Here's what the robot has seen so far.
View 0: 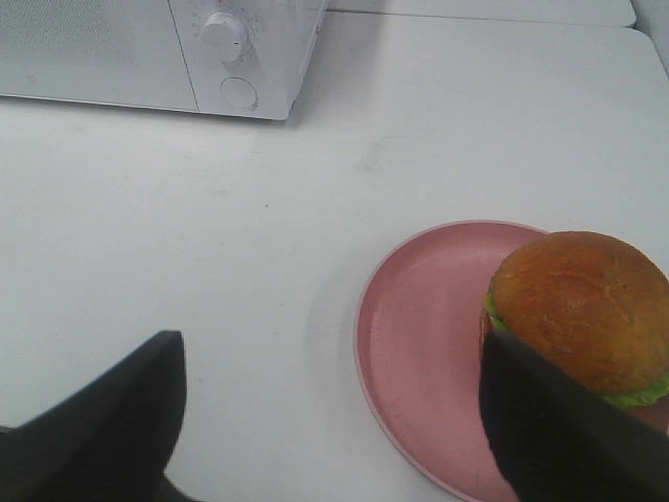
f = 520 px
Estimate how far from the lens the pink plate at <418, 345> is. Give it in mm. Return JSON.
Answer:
{"estimate_mm": 358}
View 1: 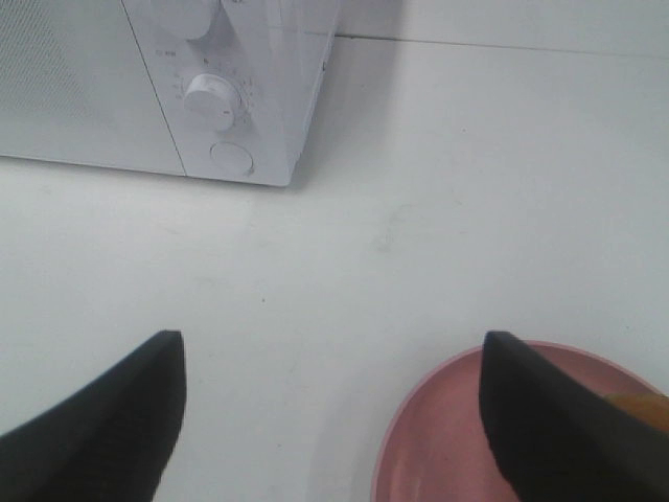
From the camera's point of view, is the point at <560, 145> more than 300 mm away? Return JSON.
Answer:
{"estimate": true}
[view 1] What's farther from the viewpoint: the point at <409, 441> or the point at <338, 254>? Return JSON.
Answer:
{"estimate": "point at <338, 254>"}
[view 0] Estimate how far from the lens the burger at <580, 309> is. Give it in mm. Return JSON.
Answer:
{"estimate_mm": 272}
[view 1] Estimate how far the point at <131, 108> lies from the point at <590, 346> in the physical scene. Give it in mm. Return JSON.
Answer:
{"estimate_mm": 368}
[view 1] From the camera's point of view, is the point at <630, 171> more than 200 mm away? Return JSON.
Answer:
{"estimate": true}
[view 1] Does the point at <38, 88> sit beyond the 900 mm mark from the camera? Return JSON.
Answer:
{"estimate": false}
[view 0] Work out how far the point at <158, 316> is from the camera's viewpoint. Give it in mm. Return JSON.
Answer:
{"estimate_mm": 390}
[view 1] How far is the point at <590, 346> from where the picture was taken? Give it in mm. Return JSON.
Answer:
{"estimate_mm": 350}
